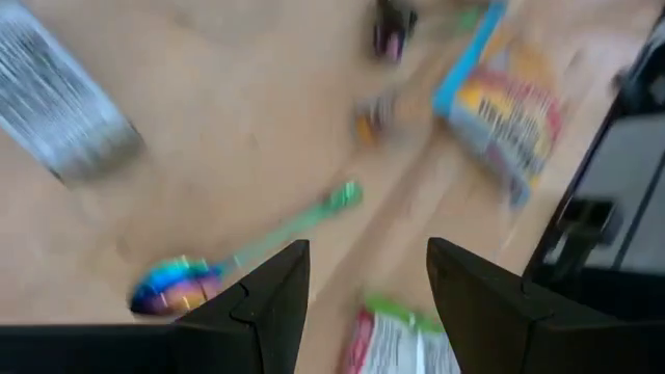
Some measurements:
Projected onto the approach axis, the distance from the fingertips to the green handle at (241,258) comes to 0.104 meters.
Relative to the gripper, the green handle at (241,258) is on the left.
Viewed through the wrist-mounted camera, the green handle at (241,258) is displaced vertically from the gripper's boresight by 0.067 meters down.
